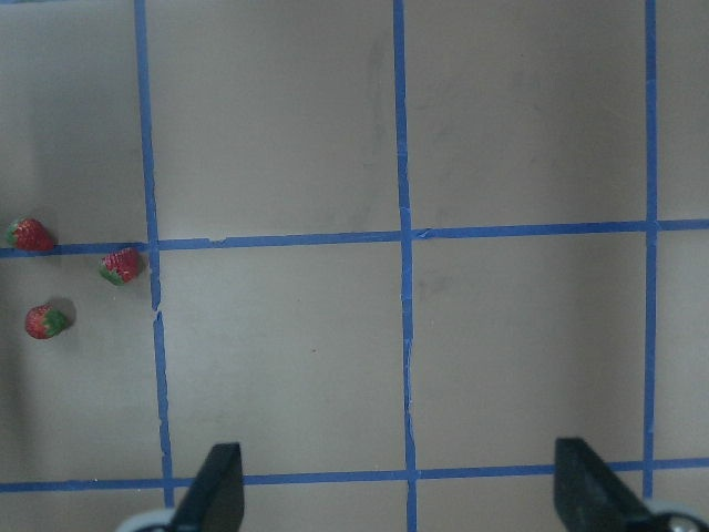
**Distance of the strawberry located at (28, 235) from the lens in mm?**
About 468 mm.

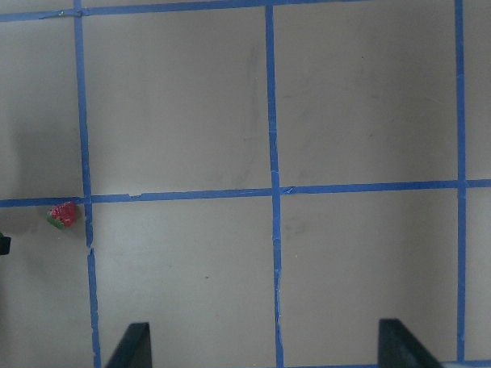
**Distance of the strawberry located at (63, 214) from the lens in mm?**
About 459 mm.

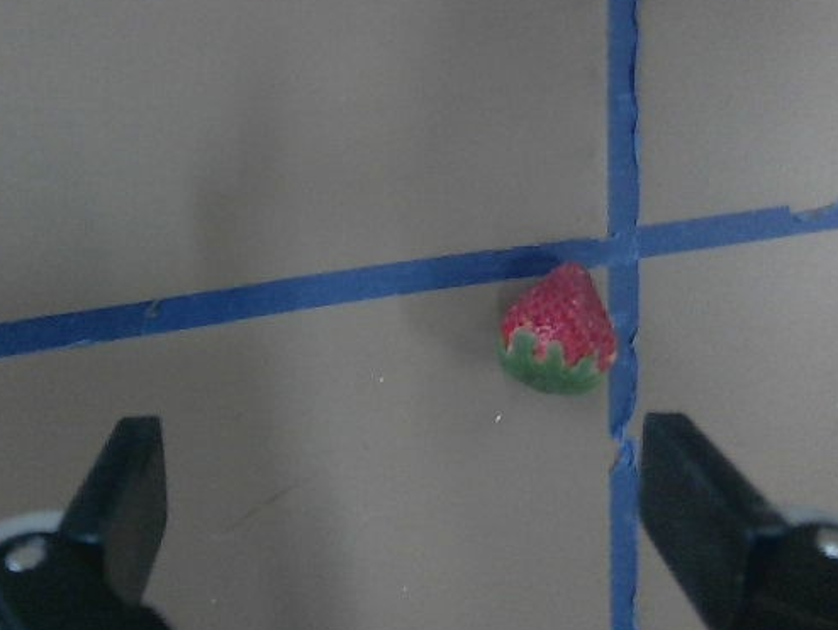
**Distance of the strawberry located at (557, 330) from the lens in mm?**
About 210 mm.

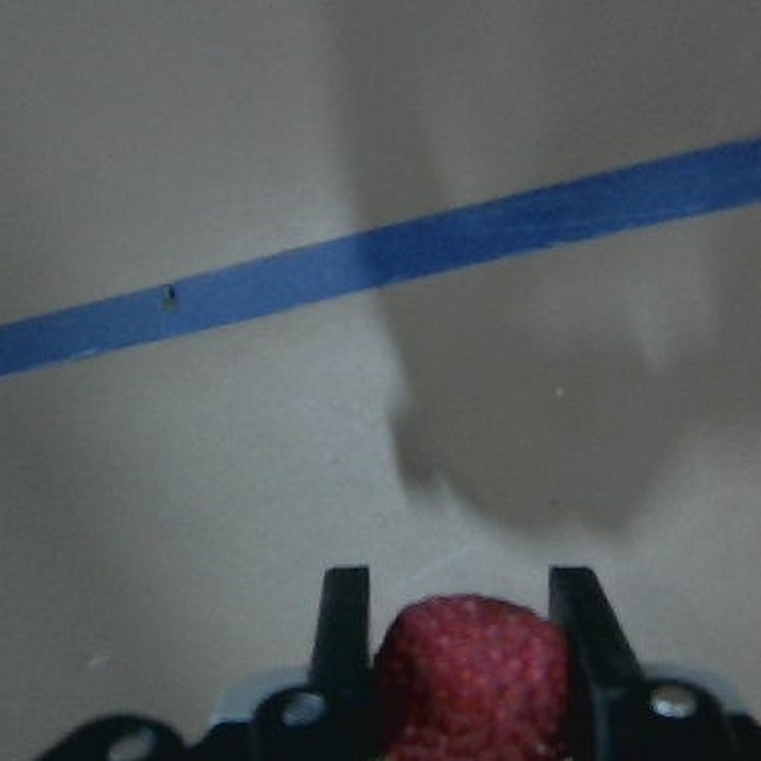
**Distance of the strawberry located at (469, 670) from the lens in mm?**
About 131 mm.

